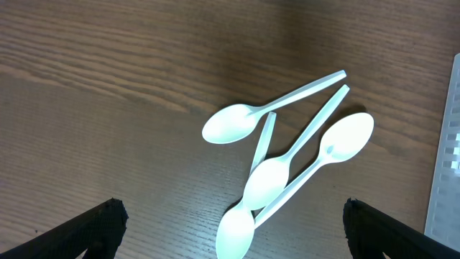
### Say the depth of the white handle located at (x=317, y=85). [inches]
10.0

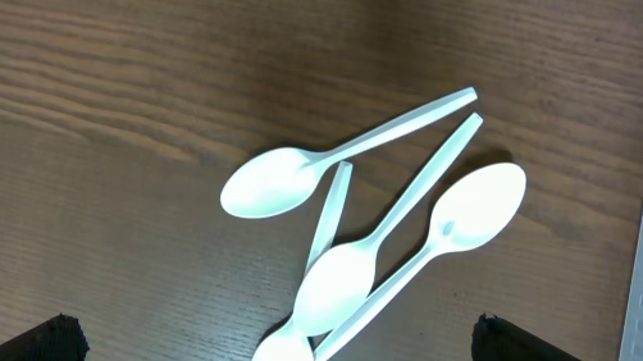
### Say the depth of the white handle located at (x=431, y=113). [inches]
10.0

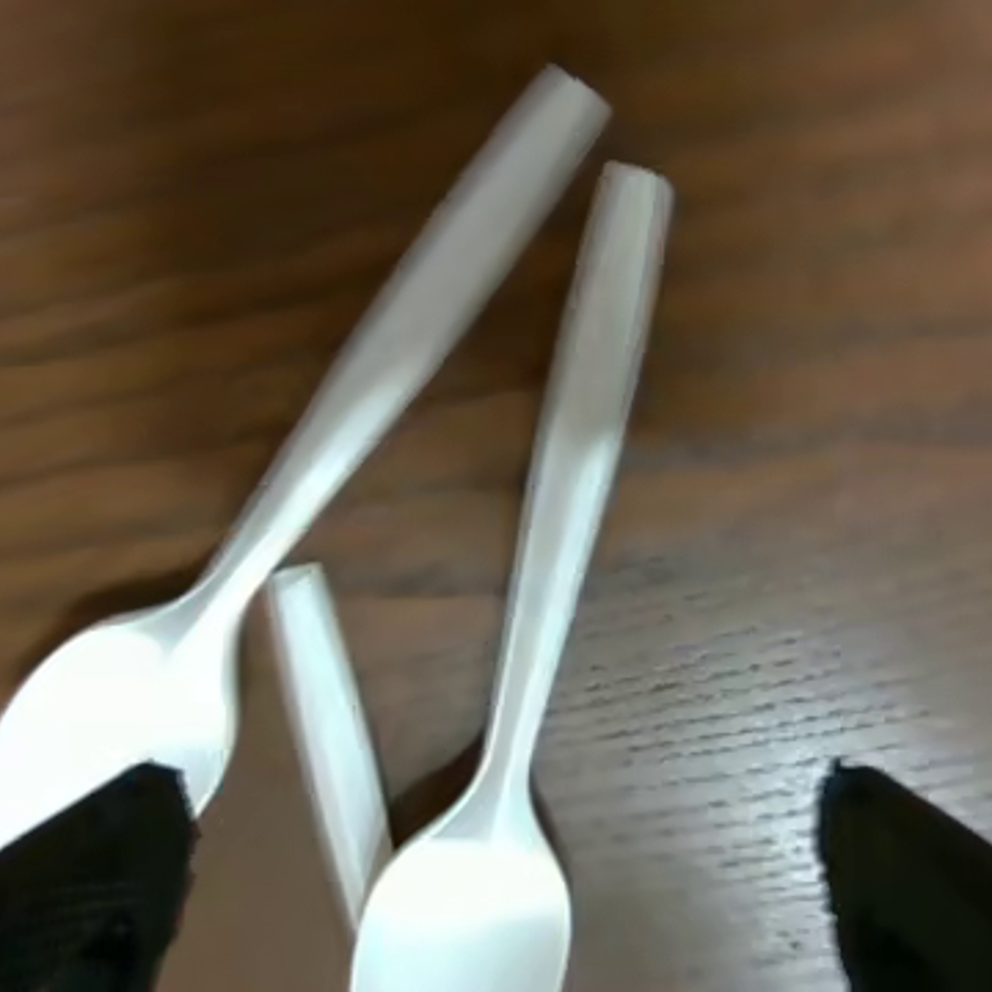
### Say the depth of the white handle located at (x=602, y=345). [inches]
5.5

